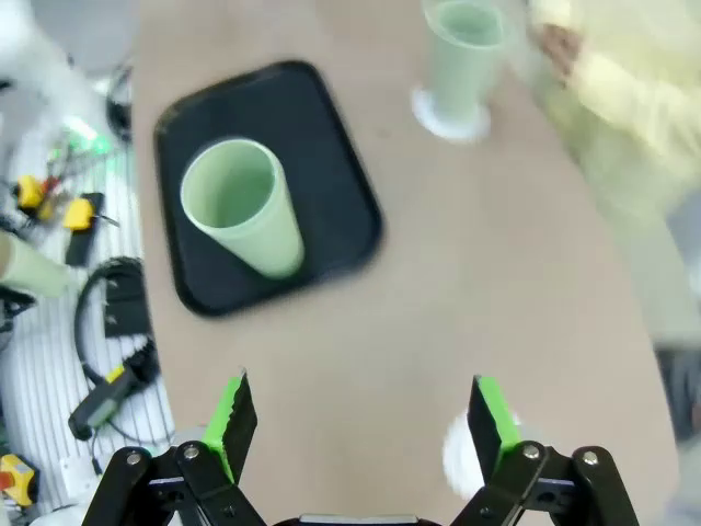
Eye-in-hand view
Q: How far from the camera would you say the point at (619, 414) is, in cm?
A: 38.3 cm
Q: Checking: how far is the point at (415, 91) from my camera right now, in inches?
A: 20.3 in
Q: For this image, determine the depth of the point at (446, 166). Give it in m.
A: 0.482 m
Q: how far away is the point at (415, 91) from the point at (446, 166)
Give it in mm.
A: 128 mm
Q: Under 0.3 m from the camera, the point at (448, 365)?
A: Nope
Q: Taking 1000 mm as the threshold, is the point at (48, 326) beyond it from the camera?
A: Nope
